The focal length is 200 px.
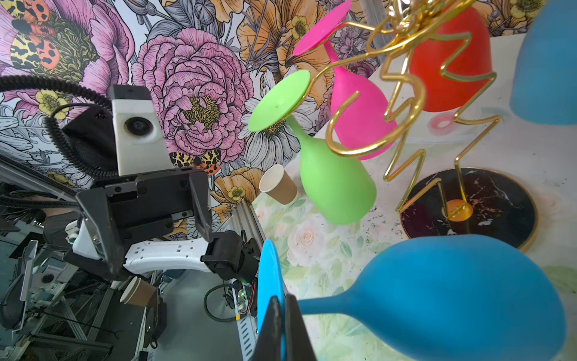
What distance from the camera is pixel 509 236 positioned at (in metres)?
0.25

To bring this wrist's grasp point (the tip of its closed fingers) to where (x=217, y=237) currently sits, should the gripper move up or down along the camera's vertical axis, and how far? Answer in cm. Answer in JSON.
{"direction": "down", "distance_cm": 4.5}

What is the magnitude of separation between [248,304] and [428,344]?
434 millimetres

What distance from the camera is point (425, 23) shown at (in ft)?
0.46

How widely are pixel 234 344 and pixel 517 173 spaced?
0.59 meters

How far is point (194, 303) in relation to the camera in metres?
0.62

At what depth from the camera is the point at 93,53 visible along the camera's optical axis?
1.570ft

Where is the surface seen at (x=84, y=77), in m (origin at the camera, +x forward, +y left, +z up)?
(0.491, 0.480, 0.260)

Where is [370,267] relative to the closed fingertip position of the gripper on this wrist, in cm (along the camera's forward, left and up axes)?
(4.2, -6.0, 0.2)

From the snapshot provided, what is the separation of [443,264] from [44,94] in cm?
79.7

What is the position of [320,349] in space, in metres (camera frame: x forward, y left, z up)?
(0.339, -0.064, -0.248)

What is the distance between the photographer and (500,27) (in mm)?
460

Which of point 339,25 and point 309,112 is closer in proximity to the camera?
point 339,25

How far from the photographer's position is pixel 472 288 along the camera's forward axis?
11.2 centimetres

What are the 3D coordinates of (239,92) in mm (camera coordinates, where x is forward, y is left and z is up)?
(625, 134, 286)

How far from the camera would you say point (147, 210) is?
22.5 cm

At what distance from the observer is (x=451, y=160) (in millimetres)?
369

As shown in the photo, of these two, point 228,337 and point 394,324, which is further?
point 228,337

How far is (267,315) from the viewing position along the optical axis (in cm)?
8.0

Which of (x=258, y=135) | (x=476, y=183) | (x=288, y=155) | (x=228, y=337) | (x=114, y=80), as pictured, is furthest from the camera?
(x=288, y=155)

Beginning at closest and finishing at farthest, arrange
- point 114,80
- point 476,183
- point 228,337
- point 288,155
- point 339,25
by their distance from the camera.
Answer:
point 339,25 < point 476,183 < point 228,337 < point 114,80 < point 288,155

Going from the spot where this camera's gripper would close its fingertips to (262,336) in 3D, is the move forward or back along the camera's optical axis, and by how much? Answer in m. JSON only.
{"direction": "back", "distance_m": 0.025}

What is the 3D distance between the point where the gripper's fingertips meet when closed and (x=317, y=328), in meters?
0.33

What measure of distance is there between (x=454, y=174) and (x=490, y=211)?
0.245 feet

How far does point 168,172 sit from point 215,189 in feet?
1.69

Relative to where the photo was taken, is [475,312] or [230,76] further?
[230,76]

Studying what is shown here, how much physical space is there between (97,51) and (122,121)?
49.7 cm
